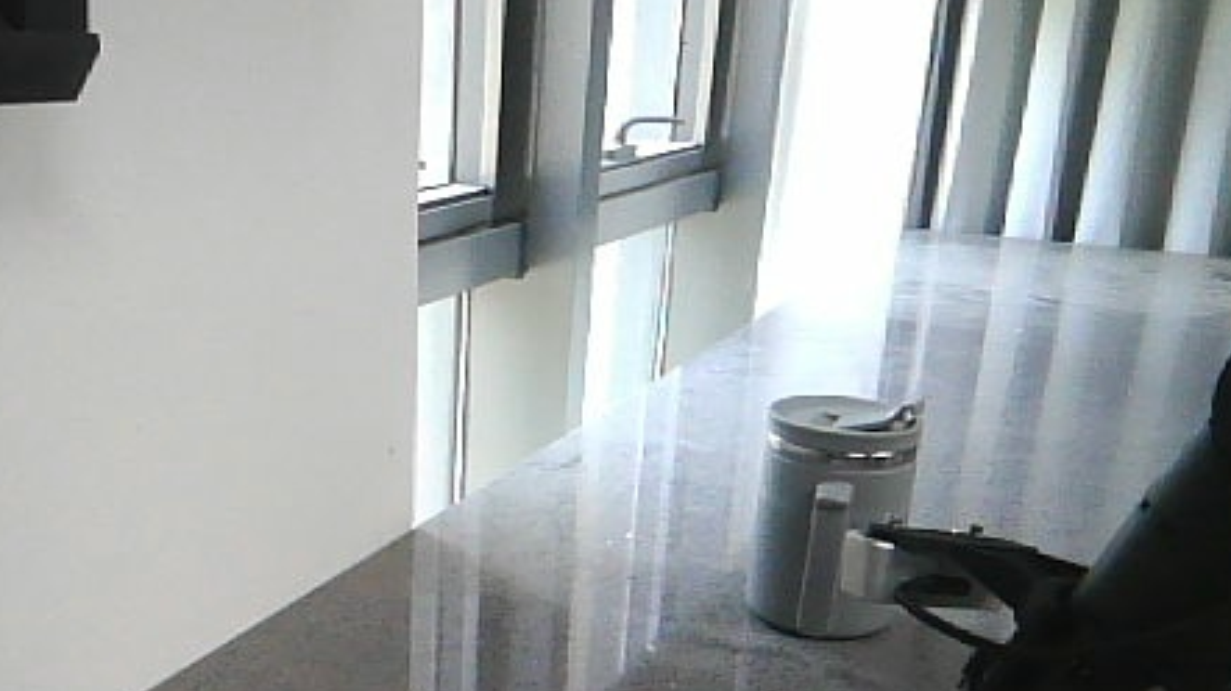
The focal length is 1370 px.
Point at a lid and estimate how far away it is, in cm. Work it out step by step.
Location: (811, 422)
Opposite edges: (770, 424), (920, 424)
Size in the image = 920 - 770 = 150 px
Real size ~ 8.1 cm
Distance from the camera = focal length * real size / size in the image = 1370 * 8.1 / 150 = 74.0 cm
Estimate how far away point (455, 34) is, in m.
1.625
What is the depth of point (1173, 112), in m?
2.149
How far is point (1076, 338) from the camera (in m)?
1.566
